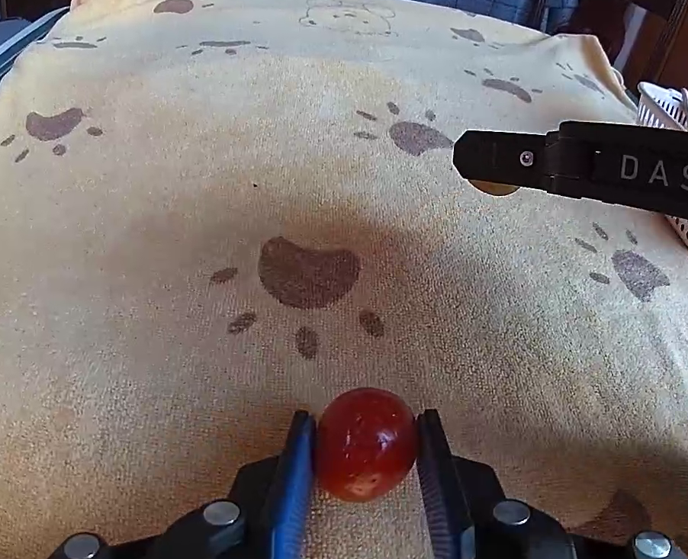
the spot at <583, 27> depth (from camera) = 107.7 centimetres
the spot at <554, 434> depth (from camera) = 15.6 centimetres
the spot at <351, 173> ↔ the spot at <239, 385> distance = 14.0 centimetres
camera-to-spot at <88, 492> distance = 11.5 centimetres
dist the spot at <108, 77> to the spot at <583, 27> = 129.2 centimetres
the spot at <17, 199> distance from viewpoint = 19.7 centimetres
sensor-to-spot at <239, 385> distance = 15.2 centimetres
